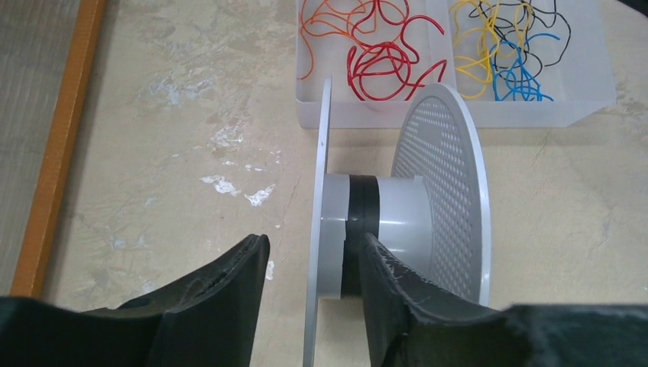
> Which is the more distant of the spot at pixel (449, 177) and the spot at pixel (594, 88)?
The spot at pixel (594, 88).
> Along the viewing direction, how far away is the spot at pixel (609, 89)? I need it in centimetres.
Around 29.4 cm.
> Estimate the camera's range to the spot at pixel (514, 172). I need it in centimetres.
Around 33.3 cm.
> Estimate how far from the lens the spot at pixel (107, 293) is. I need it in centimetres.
Around 30.1 cm.
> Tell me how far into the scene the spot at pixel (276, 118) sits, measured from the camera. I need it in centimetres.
Around 34.1 cm.
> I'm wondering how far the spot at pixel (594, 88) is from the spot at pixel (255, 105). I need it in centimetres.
Around 33.2 cm.
